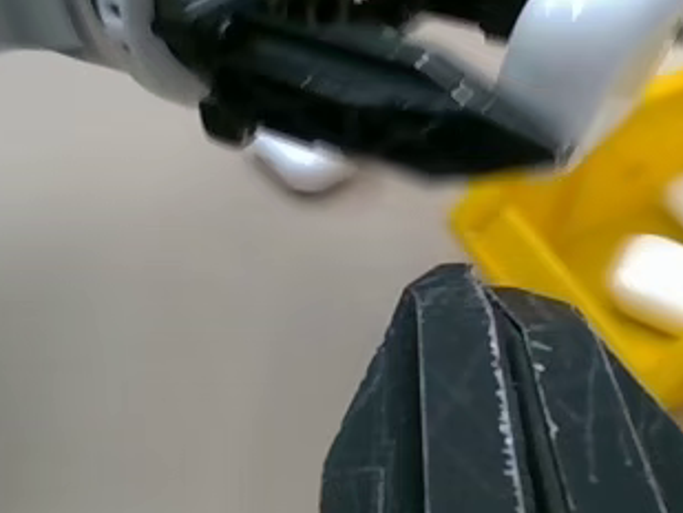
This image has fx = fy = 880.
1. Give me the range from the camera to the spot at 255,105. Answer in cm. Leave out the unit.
19.7
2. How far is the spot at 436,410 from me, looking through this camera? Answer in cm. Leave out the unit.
6.5
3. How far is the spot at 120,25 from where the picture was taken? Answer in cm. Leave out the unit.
21.7
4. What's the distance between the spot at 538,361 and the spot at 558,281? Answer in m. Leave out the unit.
0.248
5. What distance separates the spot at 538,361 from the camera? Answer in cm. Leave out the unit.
7.1
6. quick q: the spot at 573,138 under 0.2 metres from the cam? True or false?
True.
